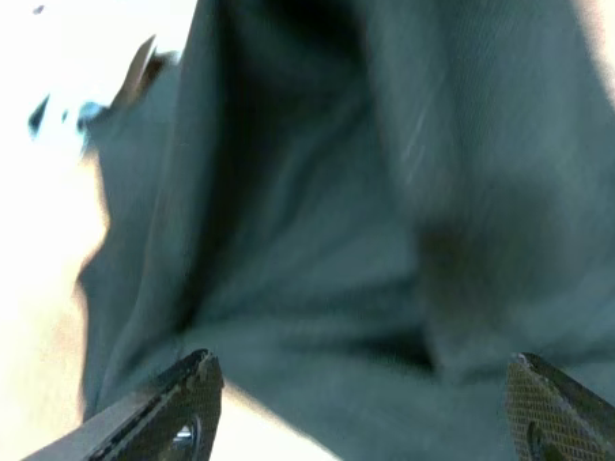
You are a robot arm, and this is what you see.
Distance from the fingertips to the black garment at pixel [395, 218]: 0.160 metres.
